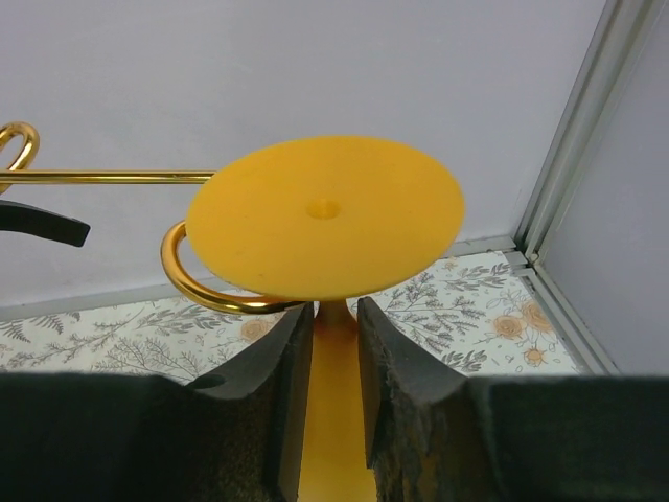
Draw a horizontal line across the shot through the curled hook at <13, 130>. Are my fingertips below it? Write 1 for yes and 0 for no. 1.
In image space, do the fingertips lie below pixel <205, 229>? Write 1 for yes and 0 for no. 1.
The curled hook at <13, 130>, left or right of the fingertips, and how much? Roughly 11.4 cm left.
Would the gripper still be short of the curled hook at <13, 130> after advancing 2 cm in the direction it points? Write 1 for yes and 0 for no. 1
